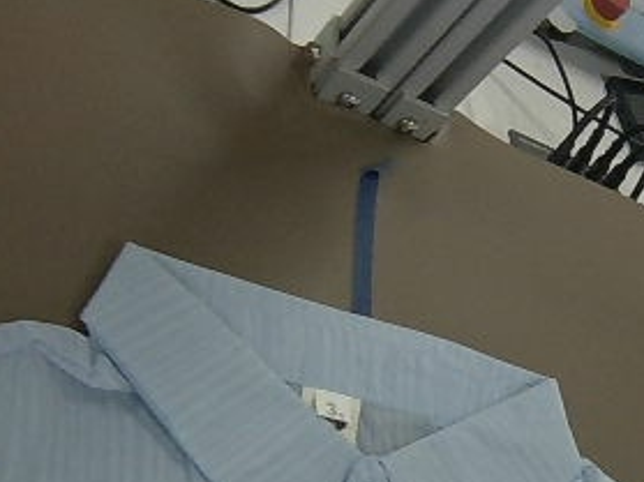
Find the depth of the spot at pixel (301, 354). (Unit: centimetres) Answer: Depth: 42.5 cm.
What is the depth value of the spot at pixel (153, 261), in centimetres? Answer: Roughly 41.1 cm.
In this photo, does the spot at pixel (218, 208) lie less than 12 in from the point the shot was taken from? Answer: no
